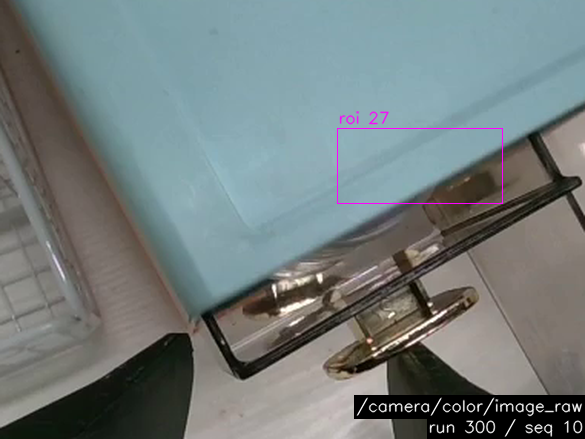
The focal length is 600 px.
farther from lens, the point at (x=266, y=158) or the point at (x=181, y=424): The point at (x=181, y=424)
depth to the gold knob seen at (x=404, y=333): 135 mm
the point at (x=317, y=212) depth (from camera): 106 mm
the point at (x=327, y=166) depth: 111 mm
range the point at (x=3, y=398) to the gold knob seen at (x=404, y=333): 166 mm
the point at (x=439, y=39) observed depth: 120 mm
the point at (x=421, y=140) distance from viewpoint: 115 mm
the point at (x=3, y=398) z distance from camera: 223 mm
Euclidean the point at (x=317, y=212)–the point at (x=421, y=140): 26 mm
